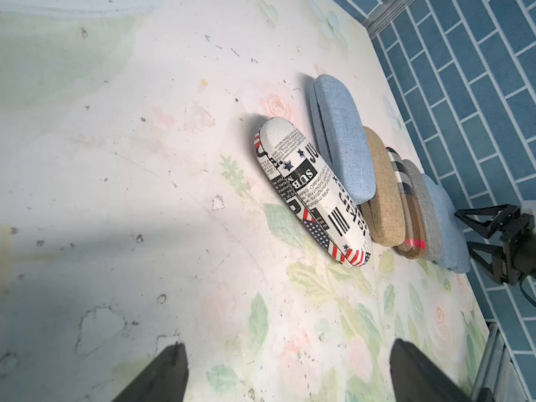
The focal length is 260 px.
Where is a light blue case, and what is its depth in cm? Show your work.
Pixel: (337, 122)
Endpoints: (324, 74), (358, 204)
Size in pixels = sqrt((358 - 324)^2 + (204 - 74)^2) = 134 px
True size ≈ 15.3 cm
Distance = focal length * true size / size in pixels = 260 * 15.3 / 134 = 29.7 cm
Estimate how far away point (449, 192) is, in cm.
61.9
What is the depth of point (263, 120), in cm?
26.6
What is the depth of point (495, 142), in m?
0.552
